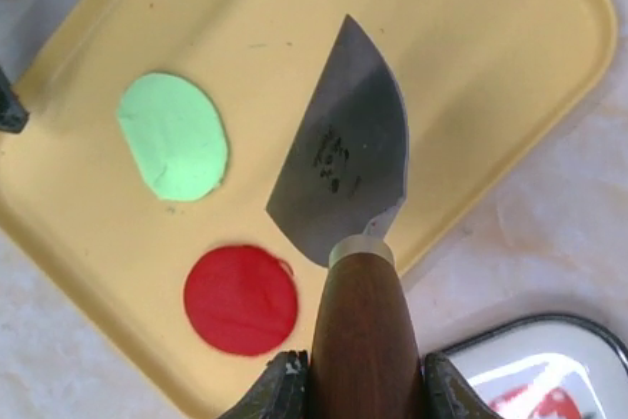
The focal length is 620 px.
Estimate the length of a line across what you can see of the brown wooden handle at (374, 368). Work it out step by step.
Physical size ~ 2.2 cm
Opposite edges: (311, 368), (419, 368)
Size in pixels = 419 - 311 = 108 px
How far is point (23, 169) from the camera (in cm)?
34.8
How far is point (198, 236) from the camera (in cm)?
34.1
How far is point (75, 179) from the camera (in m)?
0.345
